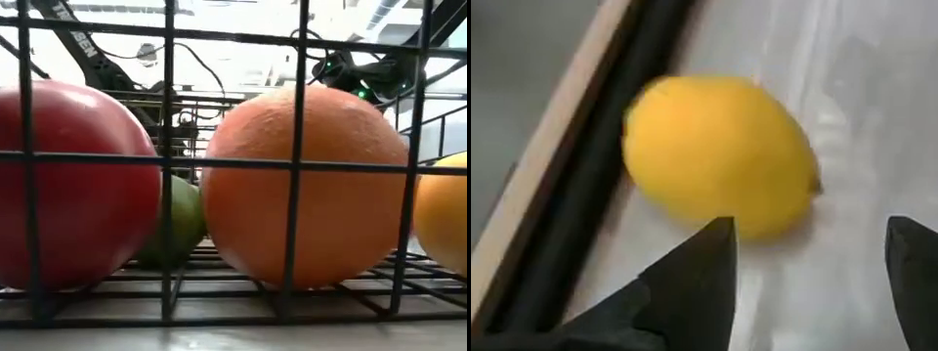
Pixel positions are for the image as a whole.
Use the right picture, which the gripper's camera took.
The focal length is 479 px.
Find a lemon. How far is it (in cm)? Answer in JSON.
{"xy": [720, 156], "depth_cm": 13.9}
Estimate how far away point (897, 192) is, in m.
0.179
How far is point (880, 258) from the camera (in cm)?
16.8
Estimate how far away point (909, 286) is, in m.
0.092
